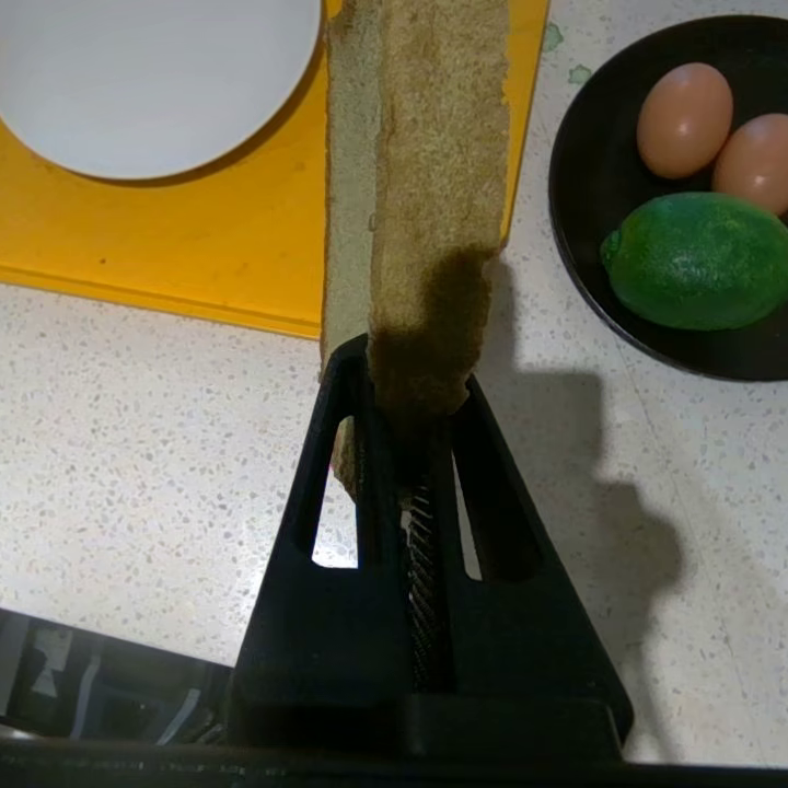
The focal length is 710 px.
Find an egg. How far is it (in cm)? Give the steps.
Position in the image: (686, 111)
Edges: (644, 101), (723, 140)
Size in pixels = sqrt((723 - 644)^2 + (140 - 101)^2) = 88 px
Real size: about 4.3 cm
Depth = focal length * real size / size in pixels = 710 * 4.3 / 88 = 34.7 cm
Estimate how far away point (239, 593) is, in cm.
36.6
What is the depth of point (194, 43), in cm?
41.5
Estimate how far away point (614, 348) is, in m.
0.372
